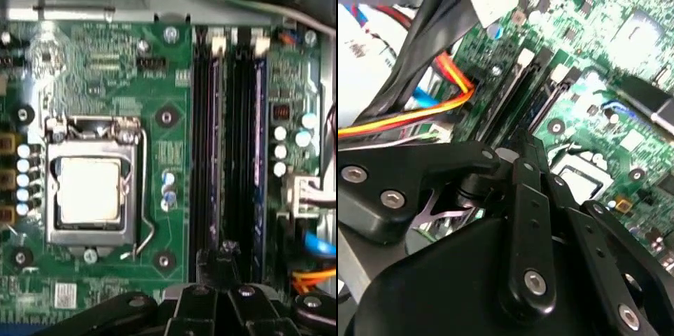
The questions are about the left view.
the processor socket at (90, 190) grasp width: 1.3 in
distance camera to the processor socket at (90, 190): 7.5 in
